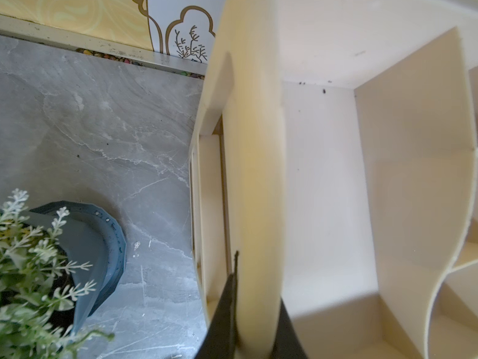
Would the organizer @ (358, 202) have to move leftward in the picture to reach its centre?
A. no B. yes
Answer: B
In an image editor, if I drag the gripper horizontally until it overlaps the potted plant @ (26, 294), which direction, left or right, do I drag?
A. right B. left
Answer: B
